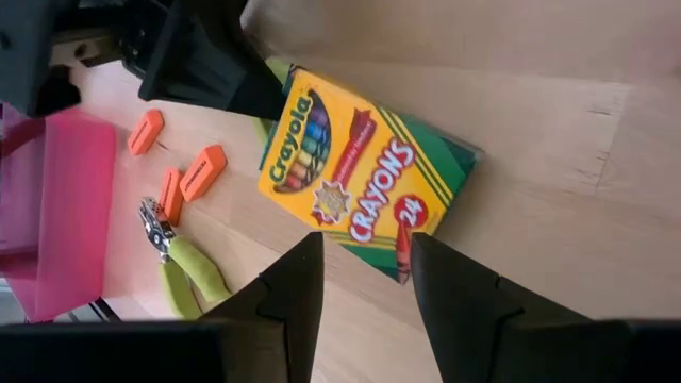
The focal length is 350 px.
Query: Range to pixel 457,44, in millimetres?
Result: 175 millimetres.
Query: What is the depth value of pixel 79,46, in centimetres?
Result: Pixel 79,46 sits about 15.4 centimetres away.
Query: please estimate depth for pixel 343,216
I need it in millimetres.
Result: I'd estimate 176 millimetres.
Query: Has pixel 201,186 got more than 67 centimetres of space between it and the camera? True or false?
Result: False.
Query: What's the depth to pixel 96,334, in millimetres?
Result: Its depth is about 34 millimetres.
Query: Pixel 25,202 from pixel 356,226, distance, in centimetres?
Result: Around 55.2 centimetres, point to point.
